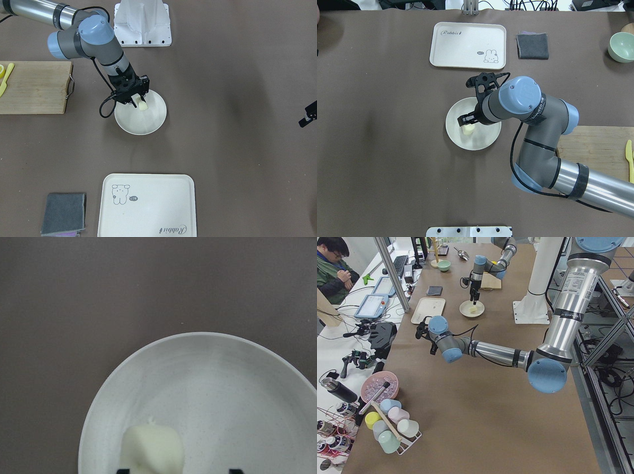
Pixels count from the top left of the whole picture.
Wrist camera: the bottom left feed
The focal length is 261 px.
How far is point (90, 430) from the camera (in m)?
0.228
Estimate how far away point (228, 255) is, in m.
0.264
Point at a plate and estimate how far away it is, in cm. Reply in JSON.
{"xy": [228, 389], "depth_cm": 22.5}
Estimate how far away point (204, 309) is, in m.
0.255
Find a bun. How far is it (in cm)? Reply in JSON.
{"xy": [152, 450], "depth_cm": 21.5}
